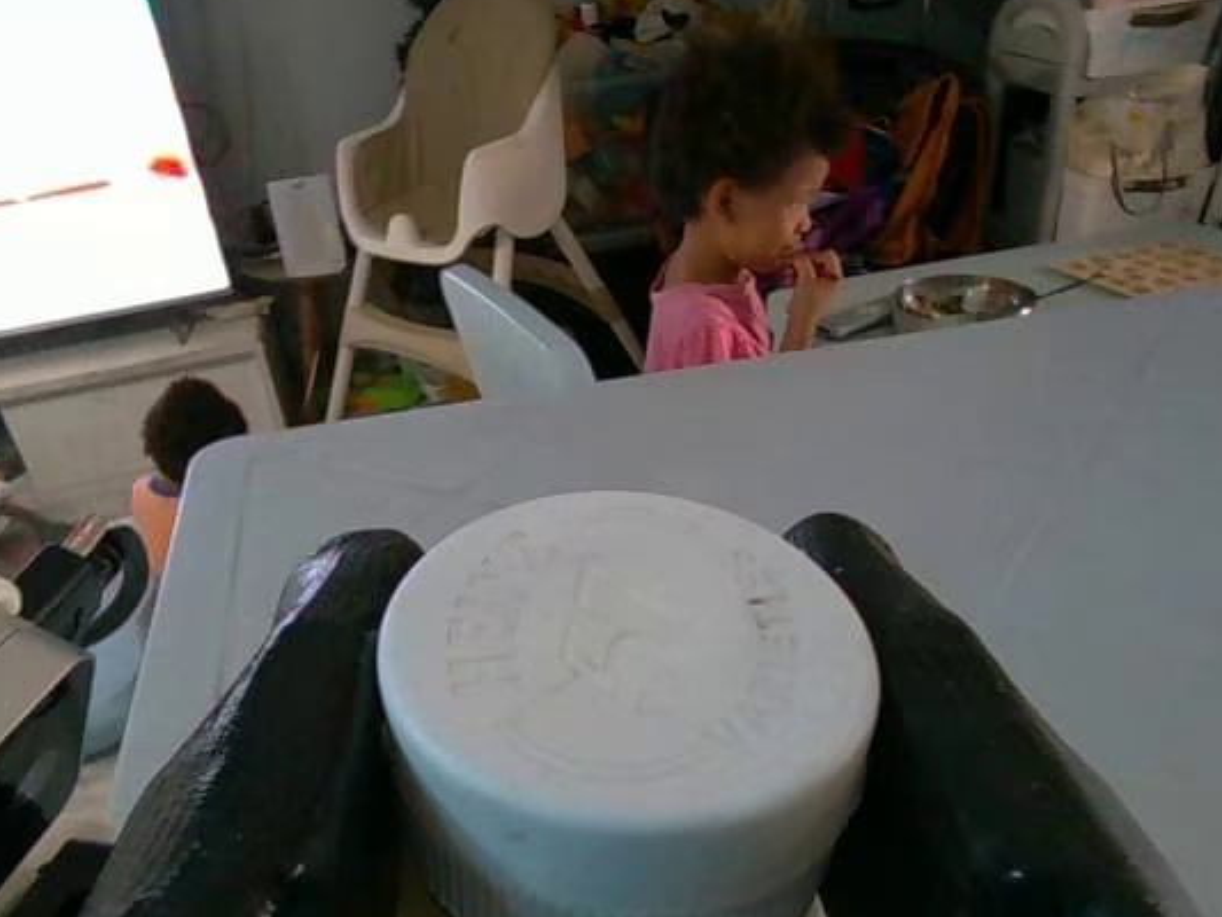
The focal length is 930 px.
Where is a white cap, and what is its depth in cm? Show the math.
Pixel: (631, 688)
Edge pixels: (395, 739), (867, 739)
Apparent size = 867 − 395 = 472 px
Physical size ≈ 3.2 cm
Depth = focal length × physical size / apparent size = 930 × 3.2 / 472 = 6.3 cm
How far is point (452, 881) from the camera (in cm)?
6.7
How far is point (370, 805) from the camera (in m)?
0.064
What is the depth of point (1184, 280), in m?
1.012
